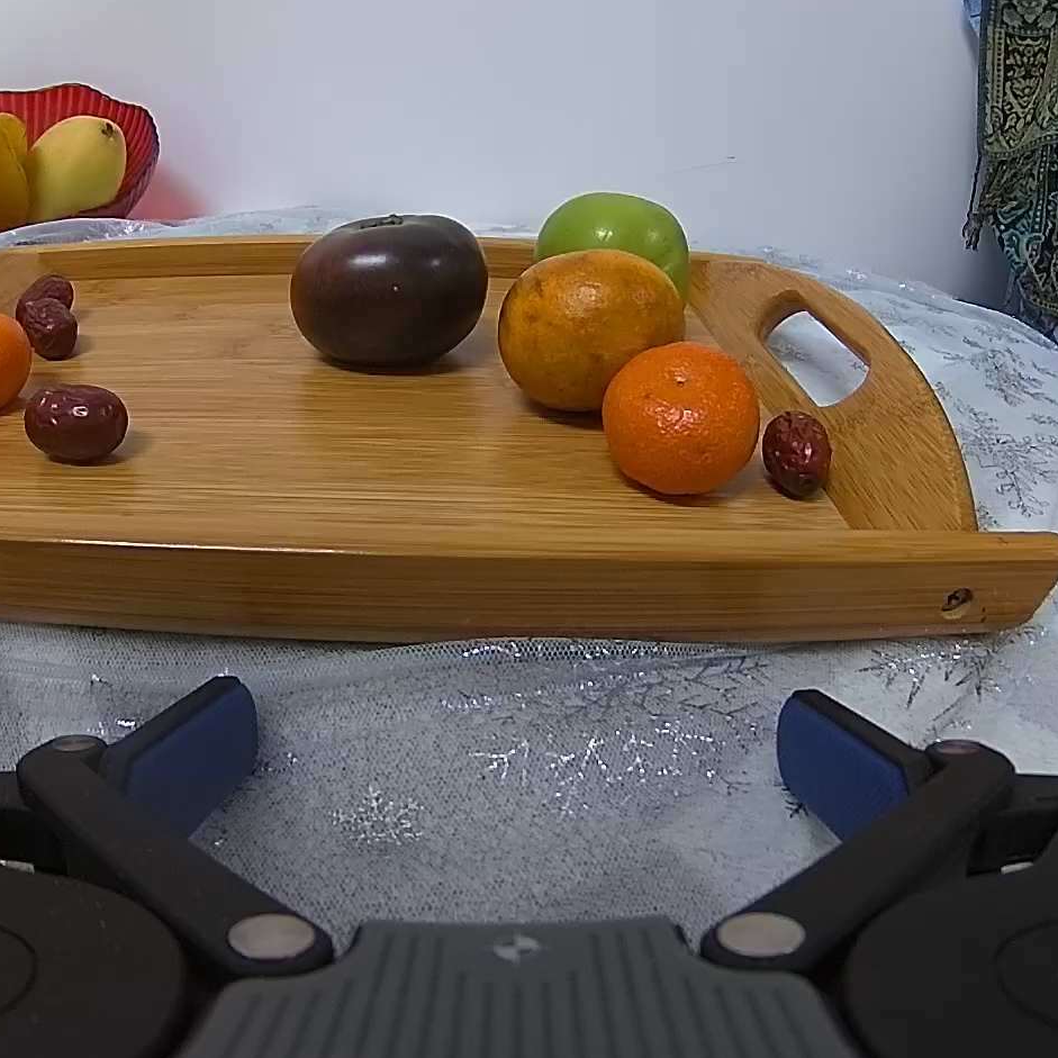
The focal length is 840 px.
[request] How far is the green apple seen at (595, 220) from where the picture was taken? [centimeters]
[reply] About 27.6 cm.
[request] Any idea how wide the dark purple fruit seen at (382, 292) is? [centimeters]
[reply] About 6.4 cm.
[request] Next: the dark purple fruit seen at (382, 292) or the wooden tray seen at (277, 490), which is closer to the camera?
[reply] The wooden tray.
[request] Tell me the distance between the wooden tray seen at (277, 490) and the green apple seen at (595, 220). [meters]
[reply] About 0.147 m.
